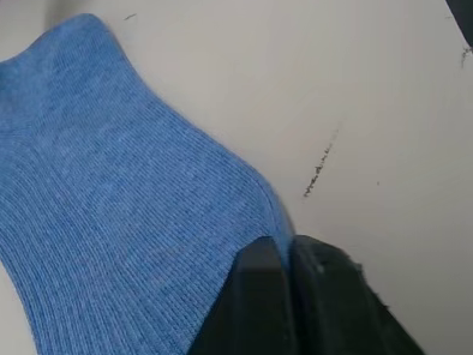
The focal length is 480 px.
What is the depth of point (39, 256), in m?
0.136
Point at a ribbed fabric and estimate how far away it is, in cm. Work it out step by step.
Pixel: (115, 214)
Edges: (22, 303), (258, 176)
Span in pixels = sqrt((258 - 22)^2 + (303 - 176)^2) = 268 px
Real span ≈ 7.5 cm
Distance from the camera = focal length * real span / span in pixels = 480 * 7.5 / 268 = 13.4 cm
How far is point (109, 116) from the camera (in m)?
0.151
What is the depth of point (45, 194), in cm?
14.6
